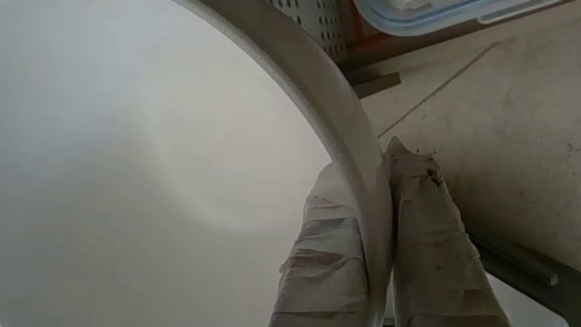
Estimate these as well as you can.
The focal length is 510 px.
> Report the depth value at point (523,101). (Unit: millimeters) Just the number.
595
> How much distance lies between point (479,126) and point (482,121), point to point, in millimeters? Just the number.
7
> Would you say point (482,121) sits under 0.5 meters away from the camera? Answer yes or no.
no
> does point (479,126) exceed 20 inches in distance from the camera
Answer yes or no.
yes
